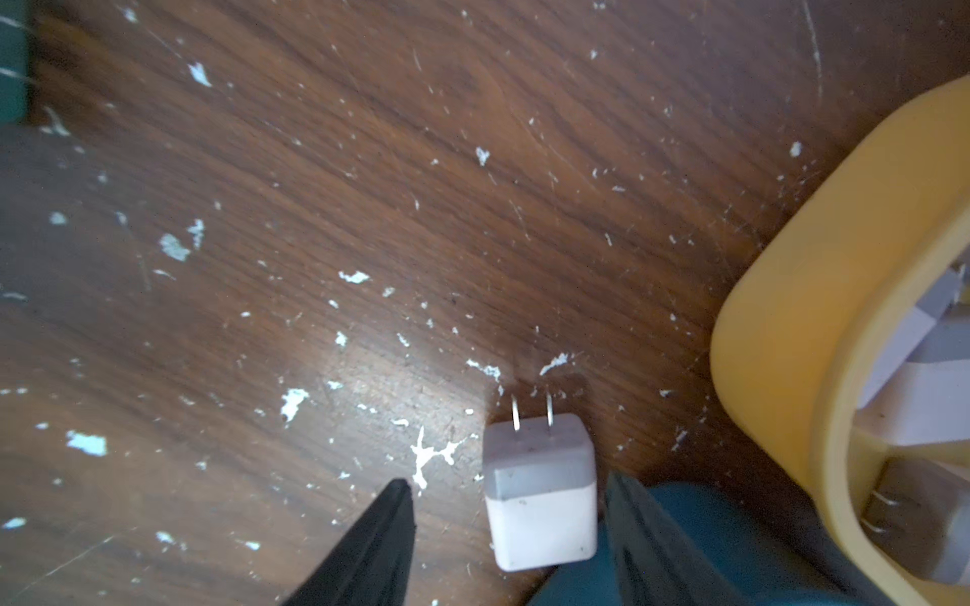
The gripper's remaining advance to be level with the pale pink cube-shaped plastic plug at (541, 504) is 2.0 cm.
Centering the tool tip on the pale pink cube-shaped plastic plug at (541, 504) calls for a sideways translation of 1.5 cm right.
